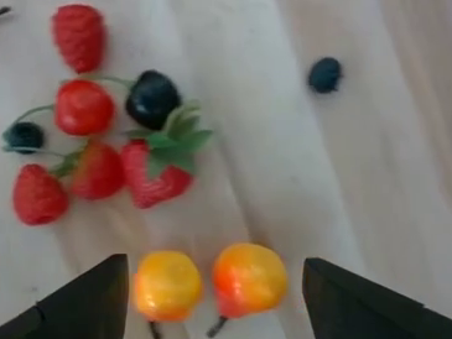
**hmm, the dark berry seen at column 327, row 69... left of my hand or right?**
right

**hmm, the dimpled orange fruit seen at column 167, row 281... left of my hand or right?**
left

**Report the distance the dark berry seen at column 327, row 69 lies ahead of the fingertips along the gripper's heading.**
85 mm

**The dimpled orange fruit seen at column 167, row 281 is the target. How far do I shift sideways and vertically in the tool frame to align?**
left by 16 mm, down by 32 mm

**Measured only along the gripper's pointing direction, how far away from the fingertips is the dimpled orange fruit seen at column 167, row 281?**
49 mm

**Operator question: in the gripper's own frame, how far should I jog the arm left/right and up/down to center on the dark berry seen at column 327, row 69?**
right by 53 mm, up by 51 mm

